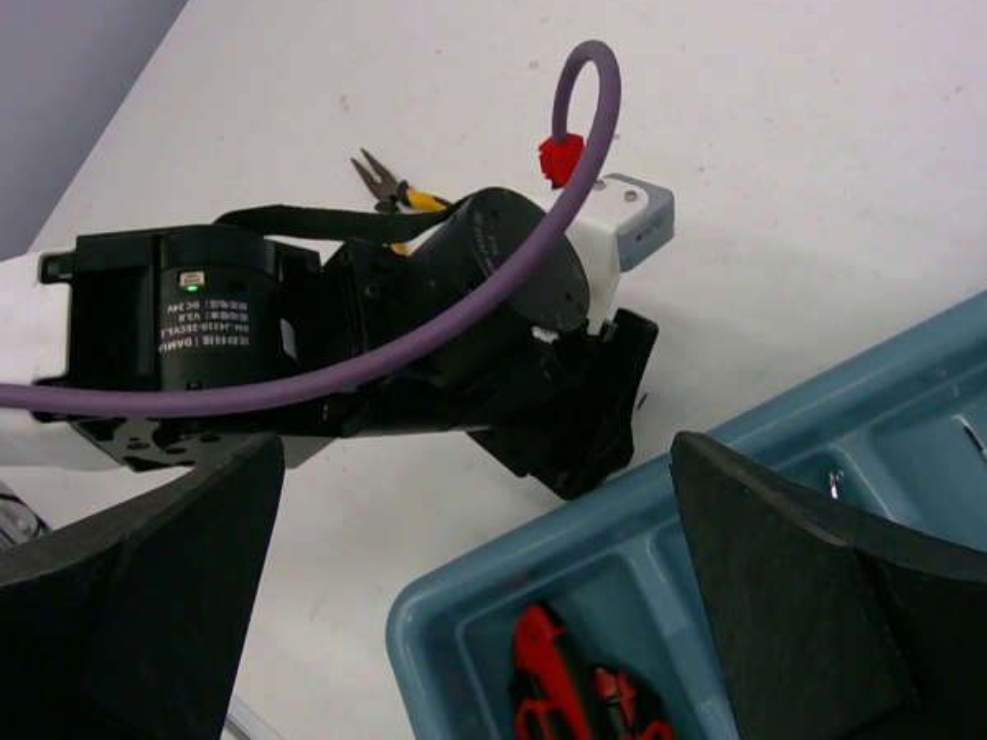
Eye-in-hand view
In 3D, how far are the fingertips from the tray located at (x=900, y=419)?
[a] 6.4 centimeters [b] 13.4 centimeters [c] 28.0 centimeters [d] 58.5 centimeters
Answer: [c]
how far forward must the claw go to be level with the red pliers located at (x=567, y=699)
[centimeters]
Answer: 0.6 centimeters
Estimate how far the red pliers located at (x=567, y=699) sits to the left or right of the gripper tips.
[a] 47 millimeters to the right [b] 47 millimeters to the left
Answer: [a]
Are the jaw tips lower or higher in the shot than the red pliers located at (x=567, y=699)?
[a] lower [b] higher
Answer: [b]
